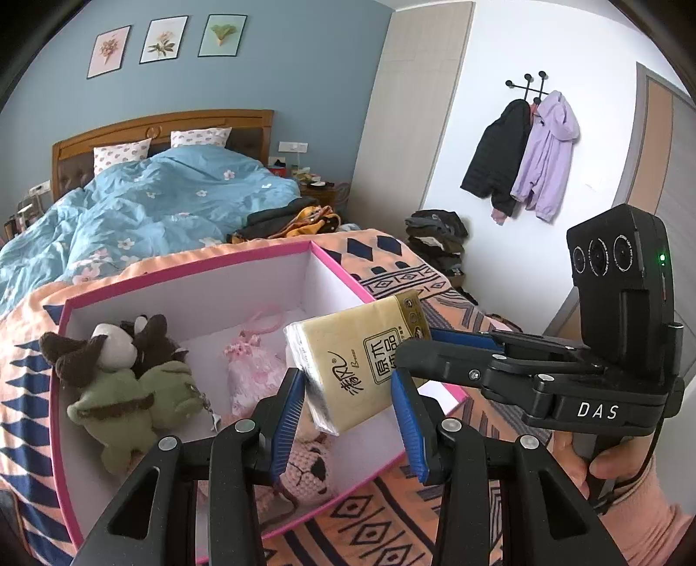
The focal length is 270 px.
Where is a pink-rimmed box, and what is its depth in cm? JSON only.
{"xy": [196, 279], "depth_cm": 24.6}
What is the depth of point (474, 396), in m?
0.321
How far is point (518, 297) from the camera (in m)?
1.361
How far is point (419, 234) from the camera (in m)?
1.580
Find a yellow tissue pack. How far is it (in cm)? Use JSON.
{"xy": [361, 362], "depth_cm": 11.9}
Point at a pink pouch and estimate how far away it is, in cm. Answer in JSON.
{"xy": [252, 370], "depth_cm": 24.0}
